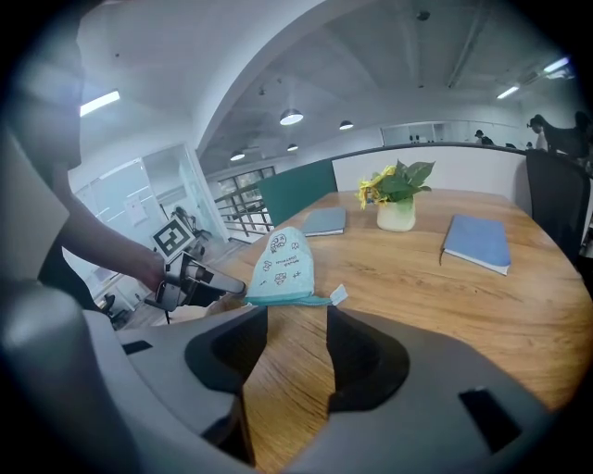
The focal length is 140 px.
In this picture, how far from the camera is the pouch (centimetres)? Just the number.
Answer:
28.6
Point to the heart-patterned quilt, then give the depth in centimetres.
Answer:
no heart-patterned quilt visible
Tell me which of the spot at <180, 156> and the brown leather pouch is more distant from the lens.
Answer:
not in view
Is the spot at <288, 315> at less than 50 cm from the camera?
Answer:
yep
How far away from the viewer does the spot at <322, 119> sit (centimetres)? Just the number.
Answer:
378.9
